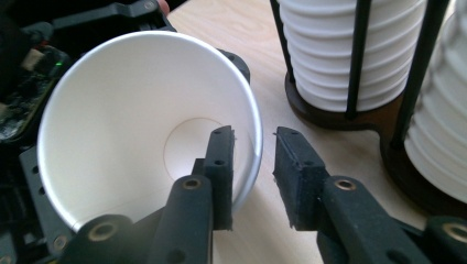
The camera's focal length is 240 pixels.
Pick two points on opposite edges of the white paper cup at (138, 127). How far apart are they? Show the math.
True span ≈ 8.8 cm
Endpoints: (39, 139), (258, 113)
Span in the image = √((258 - 39)² + (139 - 113)²) = 221 px
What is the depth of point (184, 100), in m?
0.163
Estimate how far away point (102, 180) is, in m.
0.123
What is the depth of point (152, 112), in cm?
16.2
